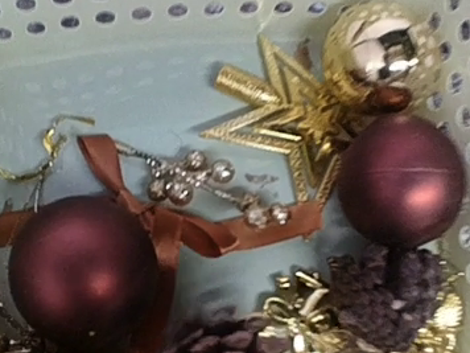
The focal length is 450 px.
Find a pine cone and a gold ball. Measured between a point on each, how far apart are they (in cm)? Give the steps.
Pine cone: at (383, 295), depth ≈ 14.0 cm
Gold ball: at (378, 49), depth ≈ 15.6 cm
Difference across the image ≈ 8.8 cm
Depth difference = 15.6 - 14.0 = 1.6 cm
Distance = √(difference across the image² + depth difference²) = √(8.8² + 1.6²) = 8.9 cm
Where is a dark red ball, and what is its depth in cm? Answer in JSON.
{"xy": [402, 179], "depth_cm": 14.3}
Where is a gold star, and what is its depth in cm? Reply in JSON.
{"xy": [299, 122], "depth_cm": 18.1}
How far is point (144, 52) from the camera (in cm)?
18.2
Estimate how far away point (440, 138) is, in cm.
14.5
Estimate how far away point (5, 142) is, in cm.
16.8
